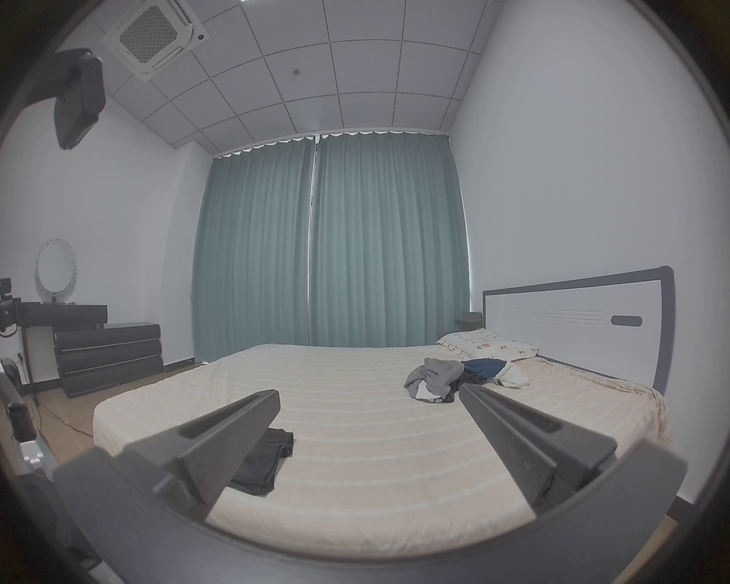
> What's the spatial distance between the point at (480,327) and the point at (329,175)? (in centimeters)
226.4 cm.
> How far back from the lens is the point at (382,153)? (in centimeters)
204.9 cm.
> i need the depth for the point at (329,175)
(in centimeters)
205.0 cm.
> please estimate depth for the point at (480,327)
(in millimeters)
1673 mm.
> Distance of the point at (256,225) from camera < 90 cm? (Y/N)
N.
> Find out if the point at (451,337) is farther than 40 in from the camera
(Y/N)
Y.
